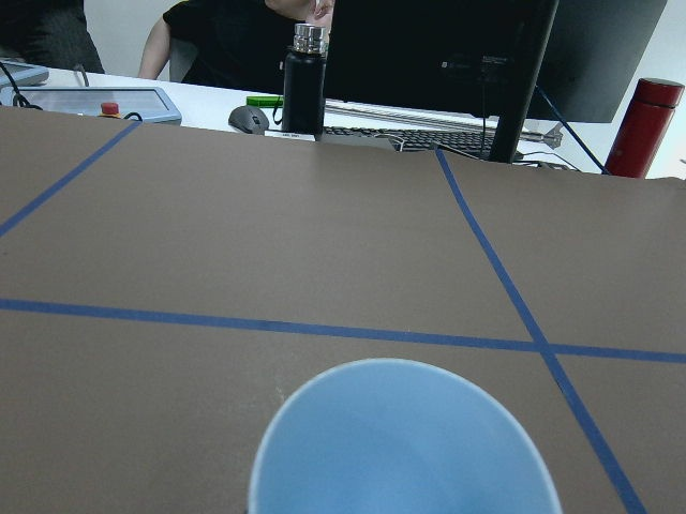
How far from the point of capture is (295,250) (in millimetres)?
410

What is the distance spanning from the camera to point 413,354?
1.031 feet

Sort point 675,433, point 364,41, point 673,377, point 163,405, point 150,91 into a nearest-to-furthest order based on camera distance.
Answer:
point 163,405, point 675,433, point 673,377, point 364,41, point 150,91

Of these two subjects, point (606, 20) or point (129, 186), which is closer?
point (129, 186)

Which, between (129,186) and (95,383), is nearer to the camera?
(95,383)

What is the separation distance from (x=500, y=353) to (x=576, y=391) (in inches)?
1.95

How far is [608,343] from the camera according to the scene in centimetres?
35.3

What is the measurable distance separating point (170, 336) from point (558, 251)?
35.8 cm

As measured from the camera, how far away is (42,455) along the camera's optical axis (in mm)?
222

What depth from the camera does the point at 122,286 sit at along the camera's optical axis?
1.107ft

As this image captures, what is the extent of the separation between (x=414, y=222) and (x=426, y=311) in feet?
0.478

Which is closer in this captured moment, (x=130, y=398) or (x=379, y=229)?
(x=130, y=398)

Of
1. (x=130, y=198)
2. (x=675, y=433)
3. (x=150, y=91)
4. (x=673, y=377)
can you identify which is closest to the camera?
(x=675, y=433)

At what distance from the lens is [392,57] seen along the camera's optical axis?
0.730 meters

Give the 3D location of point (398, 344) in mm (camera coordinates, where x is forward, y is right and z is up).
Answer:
(322, 36, -58)

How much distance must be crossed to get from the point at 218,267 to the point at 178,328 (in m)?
0.075

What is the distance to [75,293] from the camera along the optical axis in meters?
0.324

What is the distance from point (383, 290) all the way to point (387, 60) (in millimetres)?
478

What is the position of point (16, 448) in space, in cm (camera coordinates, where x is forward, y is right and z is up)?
(22.4, -14.8, -8.8)

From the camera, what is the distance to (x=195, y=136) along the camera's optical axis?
0.617 metres

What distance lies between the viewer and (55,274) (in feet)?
1.115

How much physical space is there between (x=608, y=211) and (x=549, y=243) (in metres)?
0.149

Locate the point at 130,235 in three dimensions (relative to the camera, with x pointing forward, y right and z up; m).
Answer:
(0.397, -0.171, 0.016)
